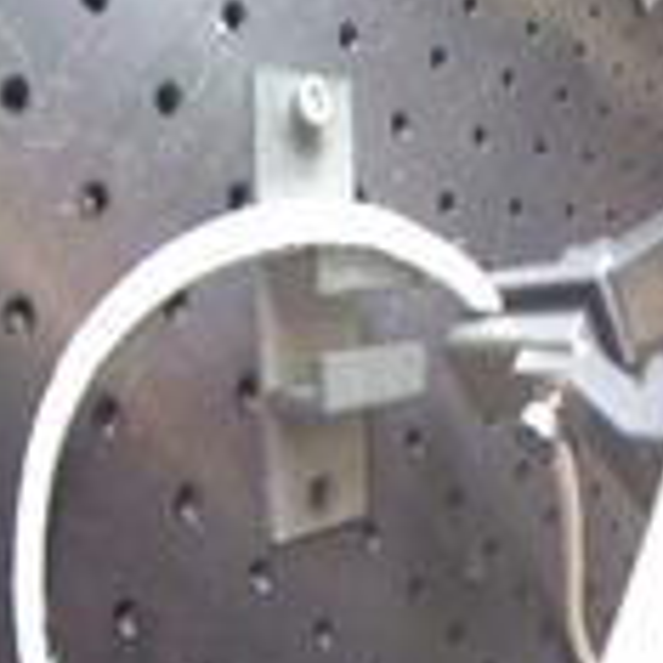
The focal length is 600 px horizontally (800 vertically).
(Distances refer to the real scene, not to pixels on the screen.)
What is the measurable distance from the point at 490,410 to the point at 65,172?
0.105 metres

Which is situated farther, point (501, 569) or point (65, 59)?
point (501, 569)

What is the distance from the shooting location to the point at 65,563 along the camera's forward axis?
0.117 m

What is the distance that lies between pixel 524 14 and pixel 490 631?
0.557 ft

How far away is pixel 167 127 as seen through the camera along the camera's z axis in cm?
13.0

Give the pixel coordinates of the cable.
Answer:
(121, 297)

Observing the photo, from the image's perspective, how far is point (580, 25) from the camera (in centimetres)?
22.6

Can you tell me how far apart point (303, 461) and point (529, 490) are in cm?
9.8

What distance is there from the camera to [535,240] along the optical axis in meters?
0.204

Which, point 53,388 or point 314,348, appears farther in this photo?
point 314,348

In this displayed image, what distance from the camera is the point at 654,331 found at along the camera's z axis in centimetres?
11.4

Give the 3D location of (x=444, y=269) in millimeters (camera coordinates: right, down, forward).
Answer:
(26, -11, 133)

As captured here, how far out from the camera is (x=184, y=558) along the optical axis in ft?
0.434

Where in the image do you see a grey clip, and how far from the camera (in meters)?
[314, 314], 0.149 meters

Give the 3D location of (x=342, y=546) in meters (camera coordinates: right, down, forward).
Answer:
(0.003, 0.044, 0.158)

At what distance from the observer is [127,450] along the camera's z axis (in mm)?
125

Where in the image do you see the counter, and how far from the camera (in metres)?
[93,144], 0.120 metres

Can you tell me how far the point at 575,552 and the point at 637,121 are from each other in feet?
0.529

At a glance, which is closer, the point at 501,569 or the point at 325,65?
the point at 325,65

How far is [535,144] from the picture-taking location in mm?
208
